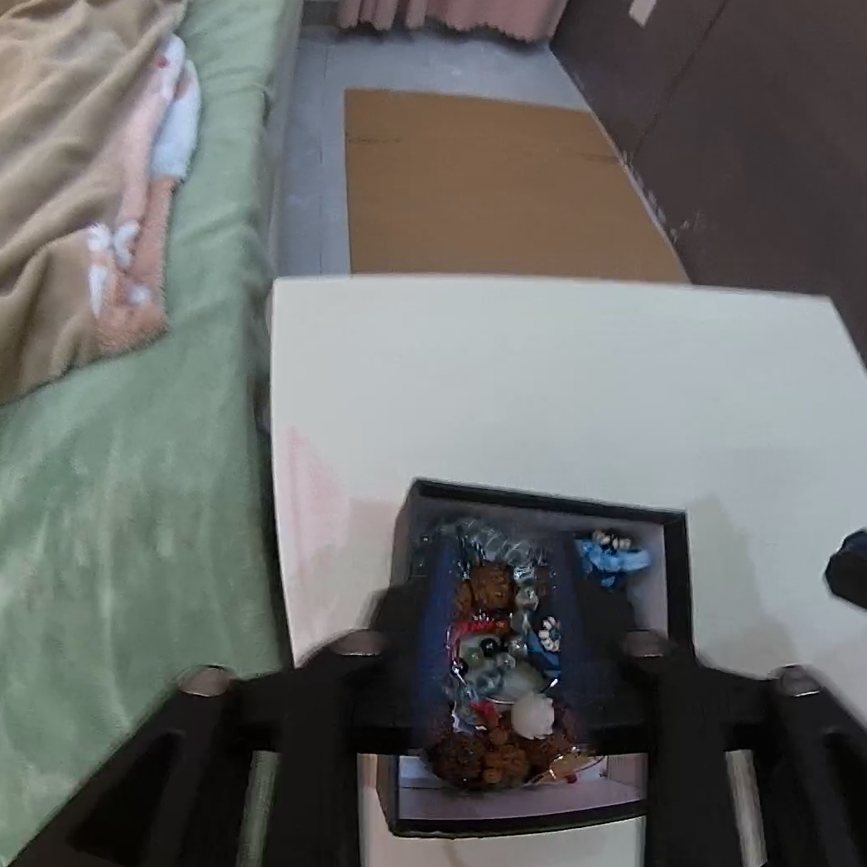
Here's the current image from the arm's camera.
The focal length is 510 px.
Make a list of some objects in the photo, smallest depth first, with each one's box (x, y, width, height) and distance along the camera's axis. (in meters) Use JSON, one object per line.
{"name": "black open box", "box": [376, 480, 316, 358], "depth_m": 0.137}
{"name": "brown bead", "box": [429, 732, 55, 55], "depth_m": 0.153}
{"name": "brown bead", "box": [484, 743, 46, 43], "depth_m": 0.156}
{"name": "brown bead", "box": [519, 728, 54, 47], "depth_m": 0.160}
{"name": "white bead", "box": [511, 693, 43, 46], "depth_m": 0.163}
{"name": "brown bead", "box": [469, 564, 45, 48], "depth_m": 0.184}
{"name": "brown cardboard sheet", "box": [345, 89, 342, 193], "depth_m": 0.955}

